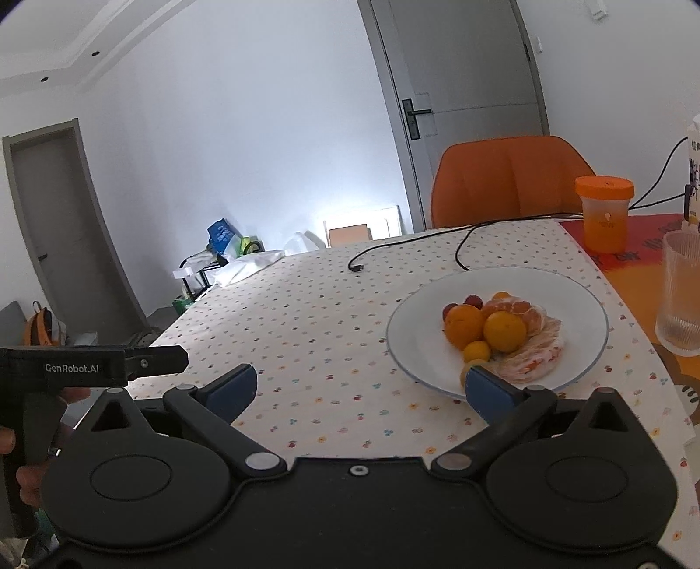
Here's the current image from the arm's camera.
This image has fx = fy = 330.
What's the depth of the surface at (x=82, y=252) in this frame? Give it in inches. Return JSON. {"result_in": 75.3}
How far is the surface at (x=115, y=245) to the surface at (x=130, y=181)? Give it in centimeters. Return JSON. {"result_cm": 70.2}
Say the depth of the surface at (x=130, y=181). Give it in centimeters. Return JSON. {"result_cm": 203.8}
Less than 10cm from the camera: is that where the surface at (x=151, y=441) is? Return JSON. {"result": true}
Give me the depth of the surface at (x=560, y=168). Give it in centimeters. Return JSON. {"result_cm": 68.9}
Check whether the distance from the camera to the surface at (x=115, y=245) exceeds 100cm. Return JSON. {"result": true}
